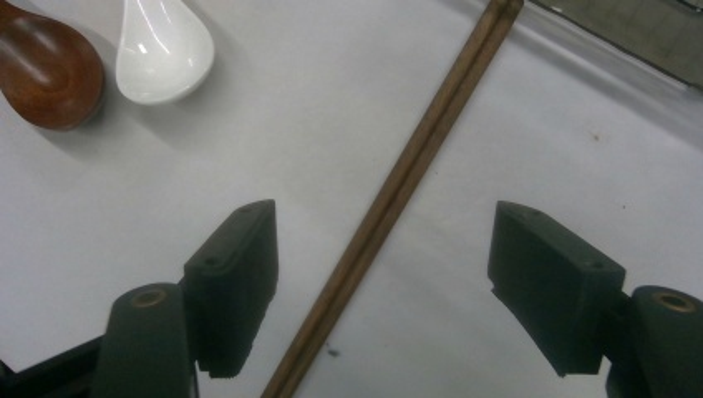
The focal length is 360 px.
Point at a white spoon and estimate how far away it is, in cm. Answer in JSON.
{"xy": [166, 47], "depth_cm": 15.3}
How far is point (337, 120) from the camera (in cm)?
16.1
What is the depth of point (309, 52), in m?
0.167
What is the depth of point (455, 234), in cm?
15.1
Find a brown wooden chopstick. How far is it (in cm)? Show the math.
Position in the image: (491, 29)
Opposite edges: (380, 191), (404, 206)
Apparent size = sqrt((404 - 380)^2 + (206 - 191)^2) = 28 px
Actual size ≈ 1.2 cm
Distance from the camera = focal length * actual size / apparent size = 360 * 1.2 / 28 = 15.4 cm
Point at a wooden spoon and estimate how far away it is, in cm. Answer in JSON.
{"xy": [52, 77], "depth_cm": 14.5}
